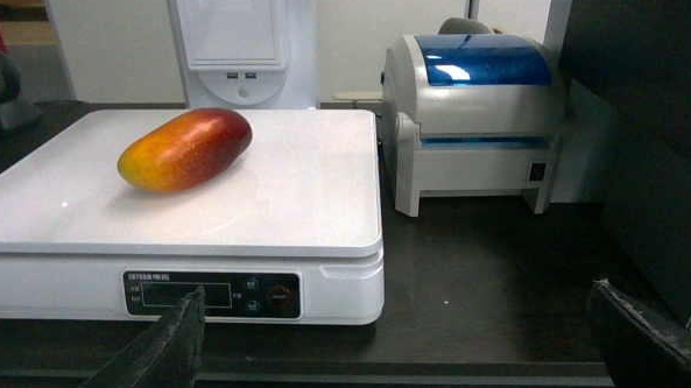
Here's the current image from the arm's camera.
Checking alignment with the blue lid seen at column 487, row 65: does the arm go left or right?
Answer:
right
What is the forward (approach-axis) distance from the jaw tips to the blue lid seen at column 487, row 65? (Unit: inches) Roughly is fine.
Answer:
16
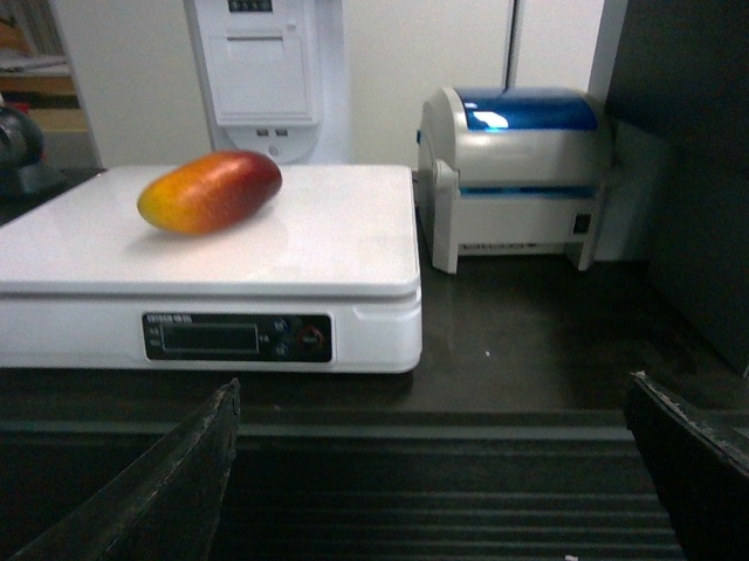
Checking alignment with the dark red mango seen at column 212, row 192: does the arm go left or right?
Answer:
left
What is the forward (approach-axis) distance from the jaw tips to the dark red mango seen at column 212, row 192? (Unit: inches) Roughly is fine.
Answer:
11
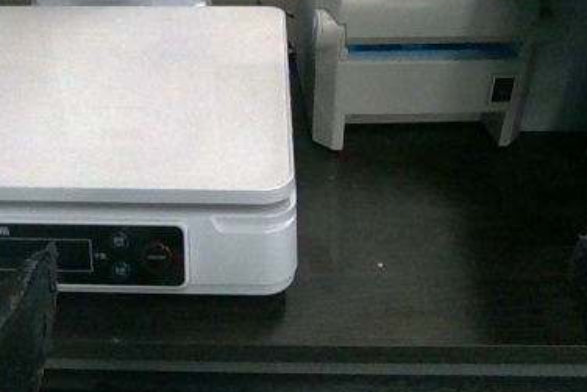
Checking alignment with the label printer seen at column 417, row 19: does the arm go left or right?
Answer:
right
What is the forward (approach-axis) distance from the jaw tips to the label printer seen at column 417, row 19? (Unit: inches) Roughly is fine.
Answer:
15
